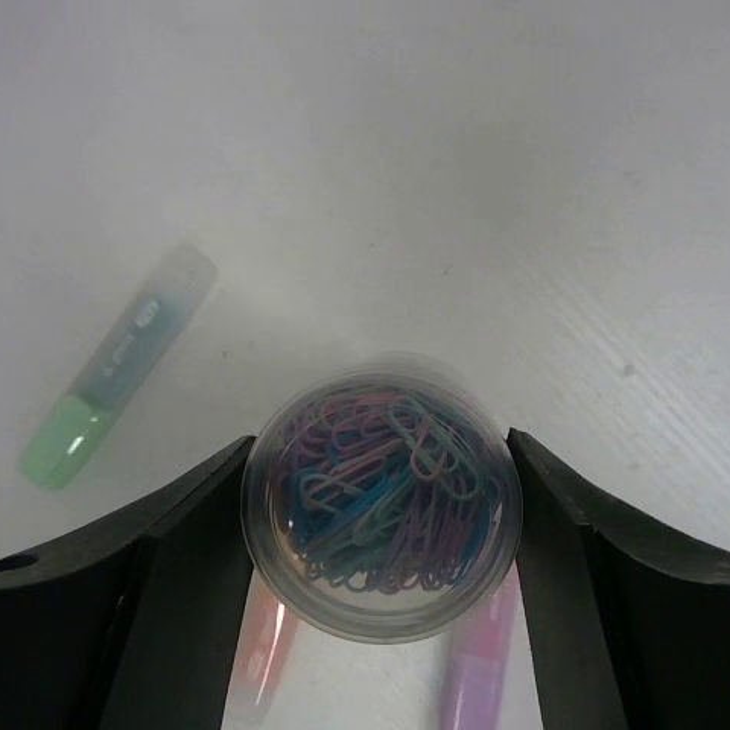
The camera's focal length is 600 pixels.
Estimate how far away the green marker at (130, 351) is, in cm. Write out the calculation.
True span ~ 12.4 cm
Edge pixels: (35, 481), (202, 254)
Apparent span = sqrt((202 - 35)**2 + (481 - 254)**2) = 282 px
Distance = focal length * true span / apparent span = 600 * 12.4 / 282 = 26.4 cm
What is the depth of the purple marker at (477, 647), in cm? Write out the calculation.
True span ~ 2.4 cm
Edge pixels: (451, 643), (507, 652)
Apparent span = sqrt((507 - 451)**2 + (652 - 643)**2) = 57 px
Distance = focal length * true span / apparent span = 600 * 2.4 / 57 = 25.3 cm
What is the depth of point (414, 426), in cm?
13.2
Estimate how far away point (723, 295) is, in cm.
25.9
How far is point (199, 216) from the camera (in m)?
0.269
